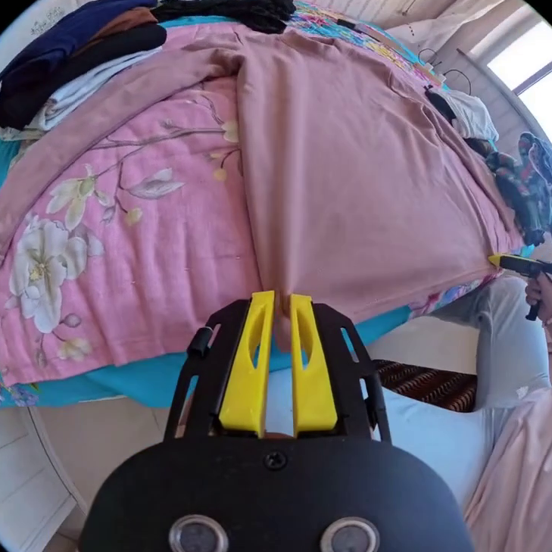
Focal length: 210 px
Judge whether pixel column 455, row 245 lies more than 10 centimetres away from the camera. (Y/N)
Y.

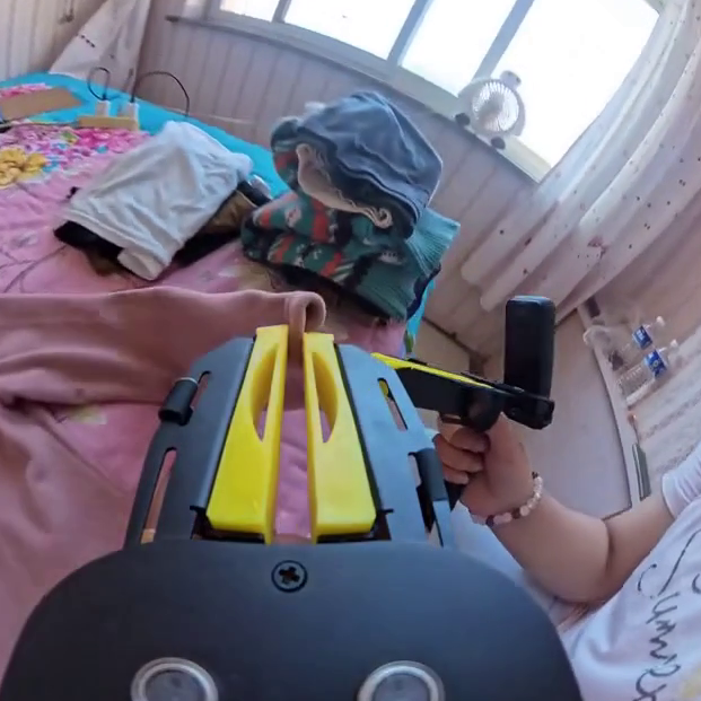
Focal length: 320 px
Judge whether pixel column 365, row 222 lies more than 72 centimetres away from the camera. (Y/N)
N.

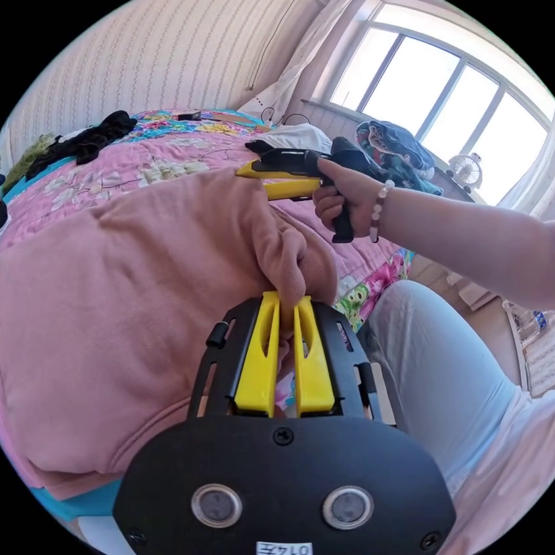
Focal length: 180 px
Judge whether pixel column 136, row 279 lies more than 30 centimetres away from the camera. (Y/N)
N.

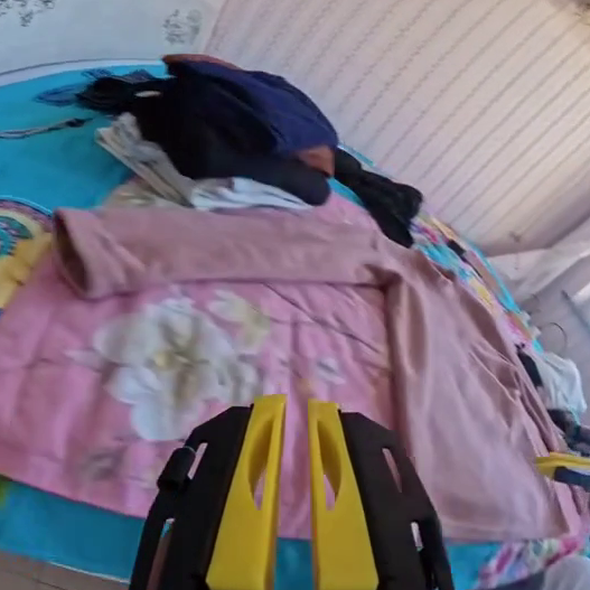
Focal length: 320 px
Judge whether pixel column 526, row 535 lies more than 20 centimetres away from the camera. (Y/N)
Y.

